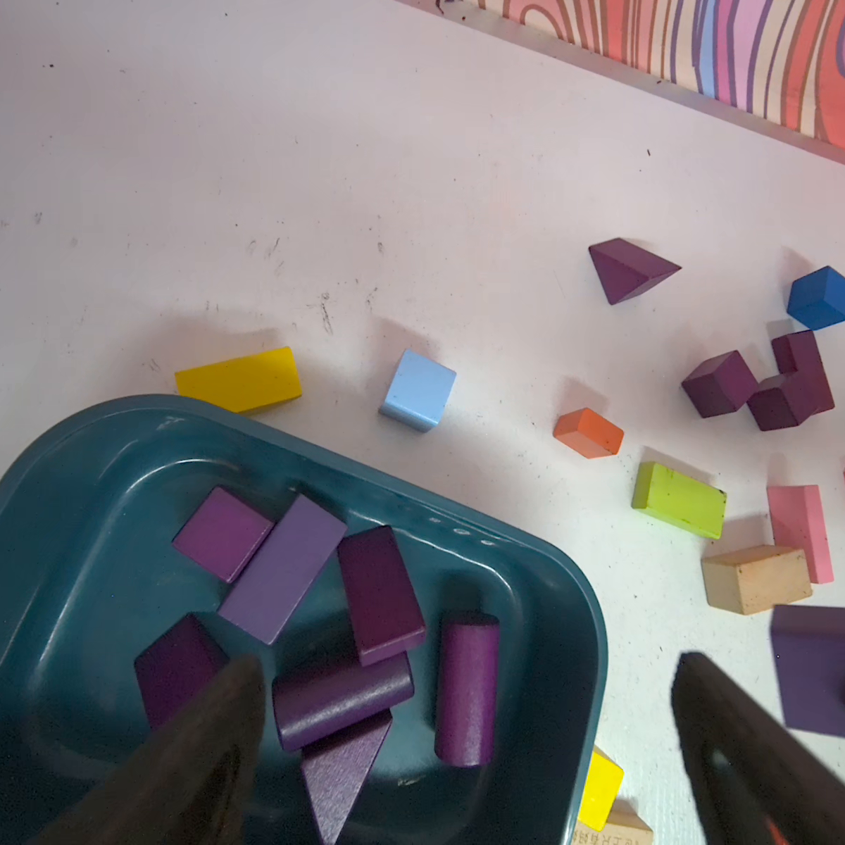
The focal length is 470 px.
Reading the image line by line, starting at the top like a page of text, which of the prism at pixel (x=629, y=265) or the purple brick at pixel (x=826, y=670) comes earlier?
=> The prism
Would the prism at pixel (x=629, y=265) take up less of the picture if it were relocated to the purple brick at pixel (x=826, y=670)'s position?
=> No
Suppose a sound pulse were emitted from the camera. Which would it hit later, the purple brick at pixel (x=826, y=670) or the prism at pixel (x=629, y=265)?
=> The prism
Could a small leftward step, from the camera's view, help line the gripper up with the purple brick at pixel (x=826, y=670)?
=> No
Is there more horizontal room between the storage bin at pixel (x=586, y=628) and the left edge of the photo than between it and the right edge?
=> Yes
